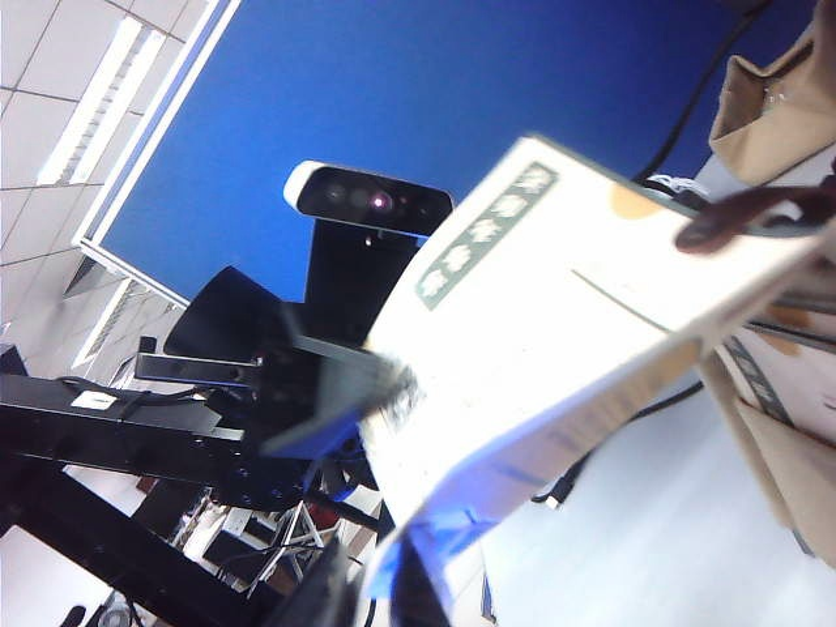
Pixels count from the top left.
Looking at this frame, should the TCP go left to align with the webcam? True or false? True
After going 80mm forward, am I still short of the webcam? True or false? True
